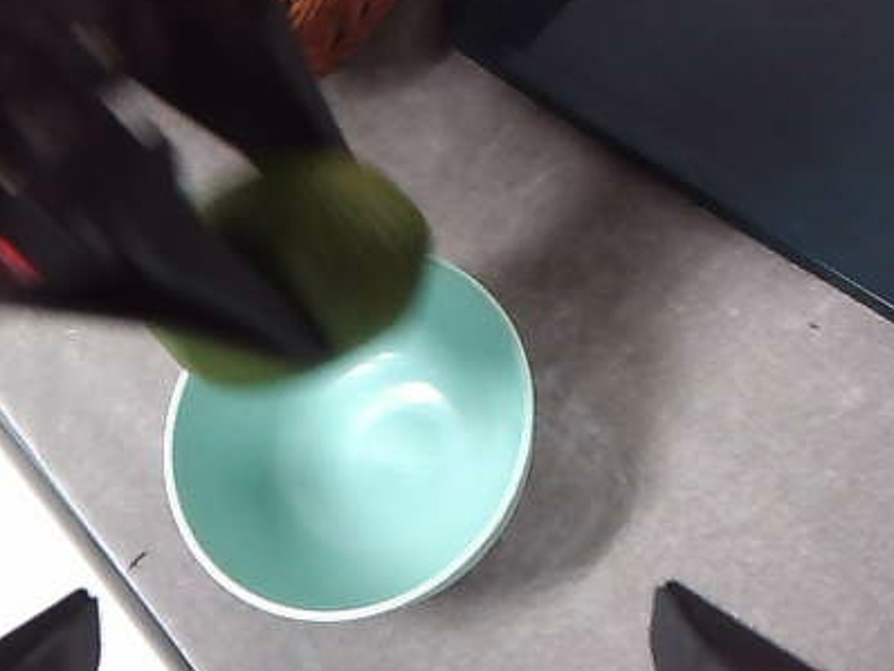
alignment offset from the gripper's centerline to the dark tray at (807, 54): Right: 0.15 meters, then up: 0.05 meters.
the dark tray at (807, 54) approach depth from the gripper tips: 0.26 meters.
